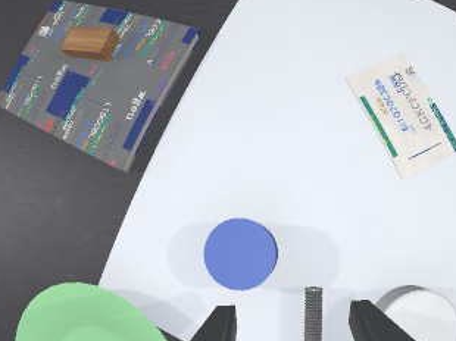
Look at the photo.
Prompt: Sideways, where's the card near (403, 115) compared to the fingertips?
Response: 3.4 inches to the right

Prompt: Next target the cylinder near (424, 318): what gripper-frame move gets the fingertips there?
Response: 3.3 inches to the right, 1.3 inches down, 1.2 inches forward

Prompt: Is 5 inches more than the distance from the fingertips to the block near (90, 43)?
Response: nope

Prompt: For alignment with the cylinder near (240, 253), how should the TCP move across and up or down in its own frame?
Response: 1.1 inches to the left, 0.0 inches up

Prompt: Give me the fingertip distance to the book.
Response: approx. 8.8 inches

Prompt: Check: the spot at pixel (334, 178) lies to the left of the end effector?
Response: nope

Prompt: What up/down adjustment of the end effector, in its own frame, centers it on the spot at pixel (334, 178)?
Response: 1.4 inches up

